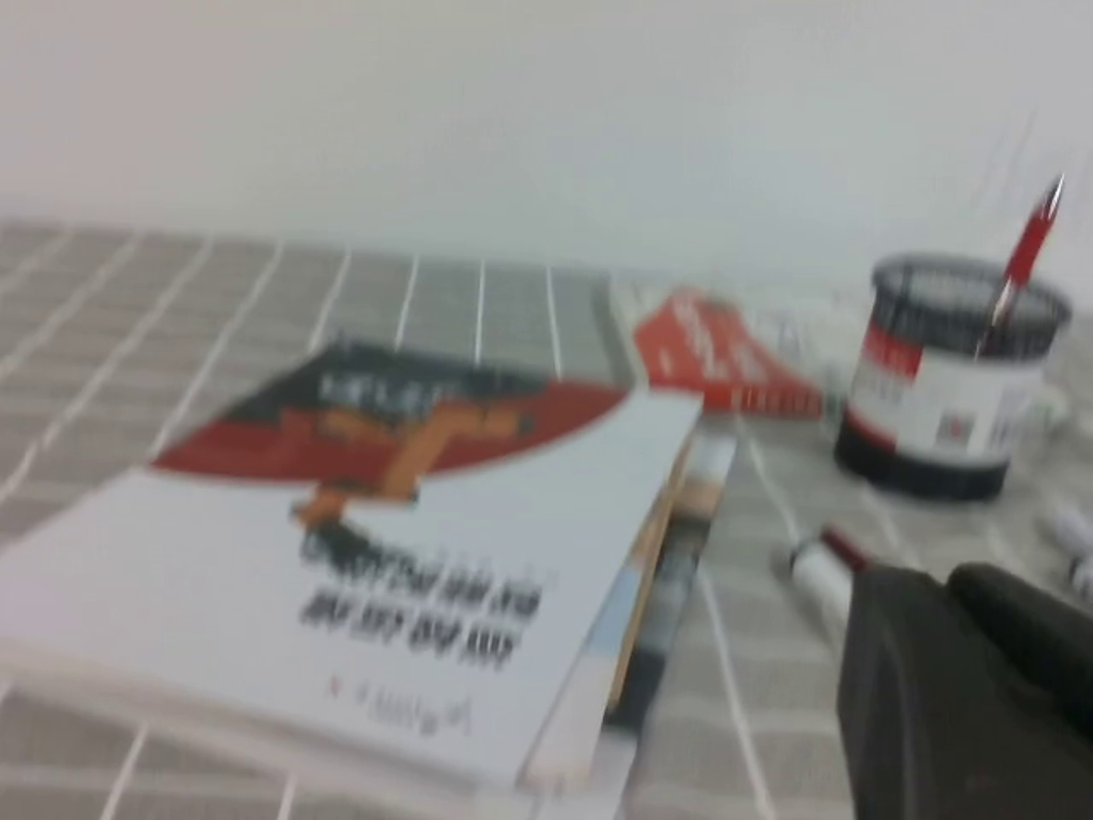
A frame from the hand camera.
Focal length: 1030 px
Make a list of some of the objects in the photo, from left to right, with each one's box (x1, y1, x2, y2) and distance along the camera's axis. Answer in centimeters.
white book: [0, 343, 700, 788], 39.4 cm
red and white packet: [610, 282, 869, 419], 62.5 cm
white marker: [784, 528, 871, 637], 41.5 cm
red pen: [818, 526, 873, 574], 45.2 cm
red pen: [989, 174, 1064, 331], 50.5 cm
white marker: [1067, 557, 1093, 603], 43.9 cm

